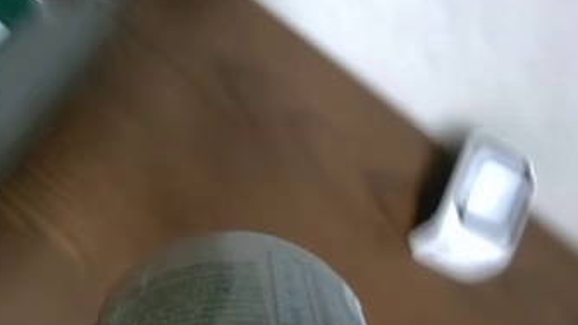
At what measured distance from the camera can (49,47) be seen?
0.465 m

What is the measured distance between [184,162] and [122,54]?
123 mm

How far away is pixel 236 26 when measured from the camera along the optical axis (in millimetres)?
618

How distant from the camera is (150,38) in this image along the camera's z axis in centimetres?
56.3

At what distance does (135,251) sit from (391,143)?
325mm

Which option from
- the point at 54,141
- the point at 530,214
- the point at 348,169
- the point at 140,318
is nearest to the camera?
the point at 140,318

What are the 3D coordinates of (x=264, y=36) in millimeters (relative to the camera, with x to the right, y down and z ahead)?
(-30, -136, 630)

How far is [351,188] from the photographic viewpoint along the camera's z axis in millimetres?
615

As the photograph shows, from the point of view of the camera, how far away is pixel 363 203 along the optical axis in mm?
615

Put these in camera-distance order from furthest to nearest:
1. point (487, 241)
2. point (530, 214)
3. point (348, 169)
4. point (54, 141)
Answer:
1. point (530, 214)
2. point (348, 169)
3. point (487, 241)
4. point (54, 141)

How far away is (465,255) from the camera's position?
0.595 meters

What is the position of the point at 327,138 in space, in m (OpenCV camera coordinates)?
(0.039, -0.025, 0.623)

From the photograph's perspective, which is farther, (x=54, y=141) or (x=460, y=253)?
(x=460, y=253)

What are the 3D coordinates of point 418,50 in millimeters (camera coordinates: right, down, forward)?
(128, -112, 602)

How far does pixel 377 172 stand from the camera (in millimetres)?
639

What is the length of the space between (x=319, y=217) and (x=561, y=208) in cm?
30.4

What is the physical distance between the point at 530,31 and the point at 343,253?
10.32 inches

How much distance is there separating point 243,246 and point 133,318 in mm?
26

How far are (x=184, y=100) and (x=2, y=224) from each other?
8.36 inches

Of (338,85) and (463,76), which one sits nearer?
(463,76)

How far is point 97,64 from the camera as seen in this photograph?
0.526 meters

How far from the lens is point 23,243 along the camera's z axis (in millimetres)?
437

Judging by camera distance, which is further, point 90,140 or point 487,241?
point 487,241
